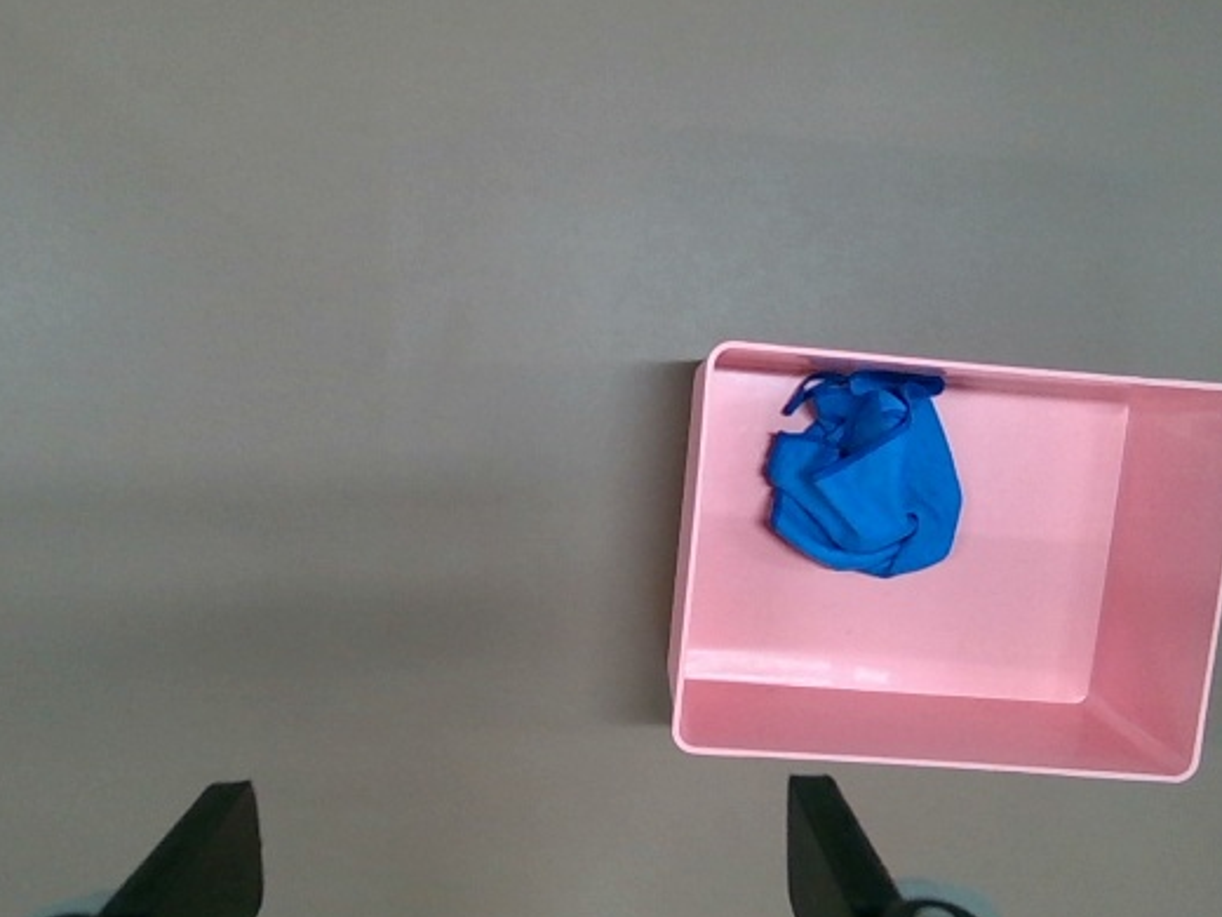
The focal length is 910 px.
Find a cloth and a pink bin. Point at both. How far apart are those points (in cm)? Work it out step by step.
Cloth: at (868, 497), depth ≈ 57.3 cm
Pink bin: at (1051, 650), depth ≈ 64.1 cm
Gap in the image plane ≈ 18.8 cm
Depth gap = 64.1 − 57.3 = 6.8 cm
Straight-line distance = √(gap in the image plane² + depth gap²) = √(18.8² + 6.8²) = 20.0 cm
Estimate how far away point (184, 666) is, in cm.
62.6
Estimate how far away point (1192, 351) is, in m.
0.62
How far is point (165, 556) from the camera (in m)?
0.62
